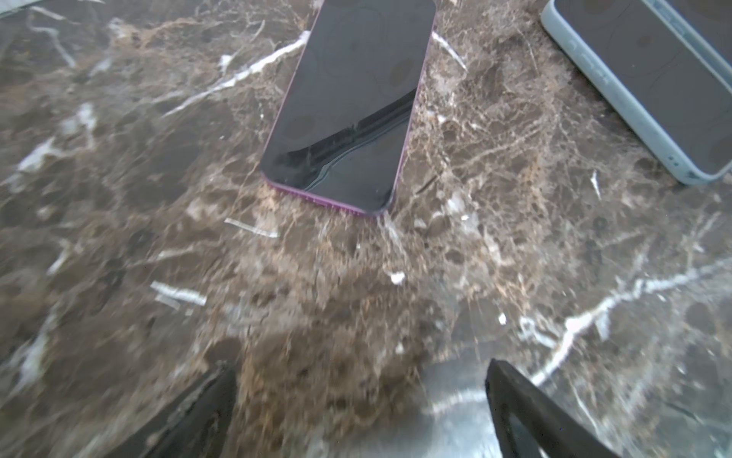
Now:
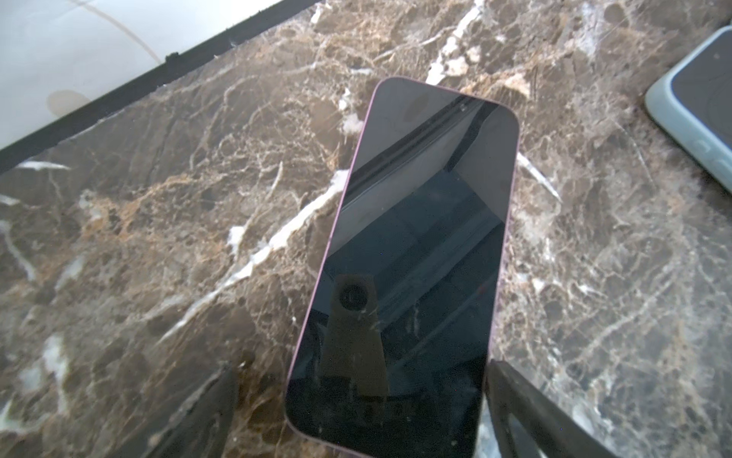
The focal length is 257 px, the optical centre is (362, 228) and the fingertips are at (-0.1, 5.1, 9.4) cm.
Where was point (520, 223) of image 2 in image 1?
[435, 81]
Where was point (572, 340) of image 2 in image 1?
[459, 154]
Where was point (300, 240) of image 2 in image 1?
[272, 69]
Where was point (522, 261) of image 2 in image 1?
[432, 103]
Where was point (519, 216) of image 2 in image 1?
[435, 77]
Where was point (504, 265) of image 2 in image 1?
[419, 104]
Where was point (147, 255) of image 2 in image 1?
[159, 64]
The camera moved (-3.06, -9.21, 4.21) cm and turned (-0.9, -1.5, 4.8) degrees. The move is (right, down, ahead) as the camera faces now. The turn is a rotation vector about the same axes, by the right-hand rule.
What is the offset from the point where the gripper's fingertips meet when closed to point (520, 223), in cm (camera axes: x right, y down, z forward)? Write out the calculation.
Same point in image 1: (435, 81)
Lens distortion: small, but non-square pixels can throw off triangulation
Estimated depth: about 12.0 cm
Right of the camera = (x - centre x) * depth / focal length = (520 - 362) * 12.0 / 257 = 7.4 cm
Down from the camera = (y - centre y) * depth / focal length = (223 - 228) * 12.0 / 257 = -0.2 cm
Offset = (right, down, depth) - fingertips = (7.4, -0.2, 12.0) - (-0.1, 5.1, 9.4) = (7.5, -5.3, 2.6) cm
Would closing now pinch that exact spot? no
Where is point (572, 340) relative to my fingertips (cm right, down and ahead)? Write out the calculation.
Same point in image 1: (459, 154)
Lens distortion: small
Corrected for the turn = (459, 154) rotated by (0.9, 1.5, -4.8) degrees = (460, 141)
Shift in y = 141 - 340 = -199 px
Pixels from centre = 141 - 228 = -87 px
Depth = (focal length * move down - pixels from centre * move ahead) / shift = (257 * (-9.21) - (-87) * 4.21) / (-199) = (-2366.97 - (-366.27)) / (-199) = -2000.7 / (-199) = 10.1 cm
Right of the camera: about 8.3 cm
Down from the camera: about 4.1 cm
Offset = (right, down, depth) - fingertips = (8.3, 4.1, 10.1) - (-0.1, 5.1, 9.4) = (8.4, -1.0, 0.7) cm
Would closing now pinch that exact spot? no
